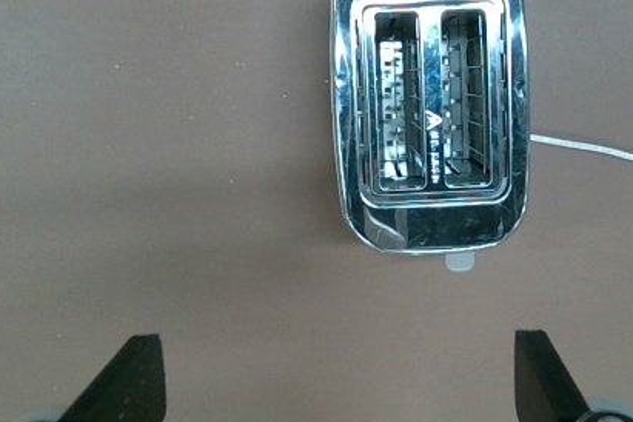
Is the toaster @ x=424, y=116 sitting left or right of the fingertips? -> right
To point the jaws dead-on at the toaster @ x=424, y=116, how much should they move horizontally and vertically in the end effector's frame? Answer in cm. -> right by 4.9 cm, then up by 3.1 cm
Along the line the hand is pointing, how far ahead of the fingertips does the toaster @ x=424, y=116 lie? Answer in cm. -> 31.8 cm
